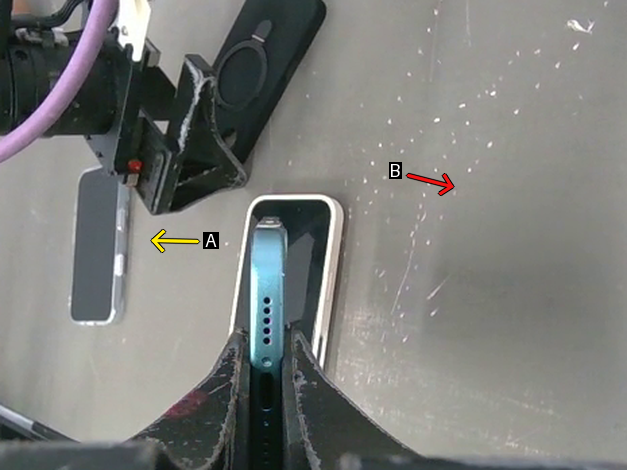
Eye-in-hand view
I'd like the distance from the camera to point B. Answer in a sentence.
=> Measured from the camera, point B is 30.3 centimeters away.
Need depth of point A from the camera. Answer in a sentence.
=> The estimated depth of point A from the camera is 44.8 centimeters.
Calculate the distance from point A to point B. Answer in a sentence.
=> Point A and point B are 26.2 centimeters apart.
